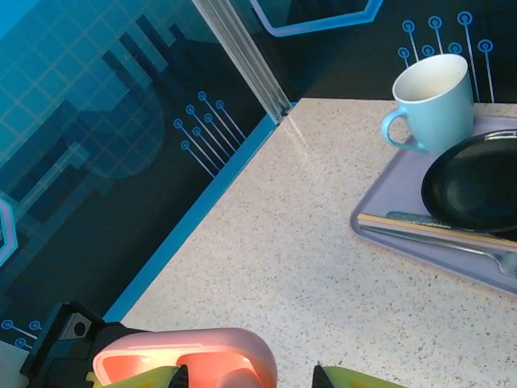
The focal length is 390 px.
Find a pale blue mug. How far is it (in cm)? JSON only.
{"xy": [435, 129], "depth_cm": 47.8}
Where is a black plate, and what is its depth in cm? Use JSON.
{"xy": [497, 182], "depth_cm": 43.8}
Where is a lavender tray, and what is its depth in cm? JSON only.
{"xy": [395, 190], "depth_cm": 52.2}
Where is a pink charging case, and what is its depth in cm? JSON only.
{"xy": [212, 353], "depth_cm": 10.6}
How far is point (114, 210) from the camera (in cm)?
71.8
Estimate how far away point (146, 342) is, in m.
0.115
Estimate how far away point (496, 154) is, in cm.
45.5
